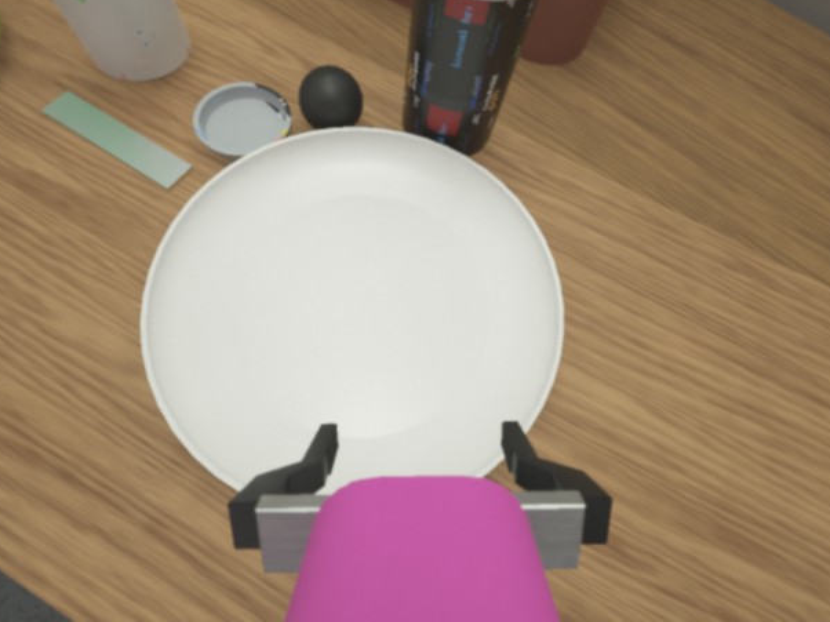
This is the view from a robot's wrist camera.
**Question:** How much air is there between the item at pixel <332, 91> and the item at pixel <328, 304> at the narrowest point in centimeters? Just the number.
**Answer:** 0.5

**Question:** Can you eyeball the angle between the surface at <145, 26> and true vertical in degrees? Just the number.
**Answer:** 0

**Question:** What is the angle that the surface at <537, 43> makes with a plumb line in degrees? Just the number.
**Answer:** 0

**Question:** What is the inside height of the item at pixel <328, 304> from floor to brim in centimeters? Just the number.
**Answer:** 2.2

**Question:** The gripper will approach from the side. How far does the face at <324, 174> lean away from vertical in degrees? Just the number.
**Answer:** 70

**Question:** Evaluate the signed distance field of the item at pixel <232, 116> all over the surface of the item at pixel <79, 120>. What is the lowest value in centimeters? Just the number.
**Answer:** 1.5

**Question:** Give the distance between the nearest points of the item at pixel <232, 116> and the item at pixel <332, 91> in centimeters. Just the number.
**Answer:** 0.8

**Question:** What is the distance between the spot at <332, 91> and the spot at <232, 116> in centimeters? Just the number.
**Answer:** 8.1

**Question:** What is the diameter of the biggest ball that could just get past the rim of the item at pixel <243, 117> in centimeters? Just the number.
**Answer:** 5.6

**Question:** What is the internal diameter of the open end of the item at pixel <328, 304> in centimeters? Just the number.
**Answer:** 22.1

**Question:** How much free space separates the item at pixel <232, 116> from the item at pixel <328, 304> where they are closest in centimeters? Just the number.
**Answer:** 1.1

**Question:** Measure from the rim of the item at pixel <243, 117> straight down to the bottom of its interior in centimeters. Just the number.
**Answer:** 0.9

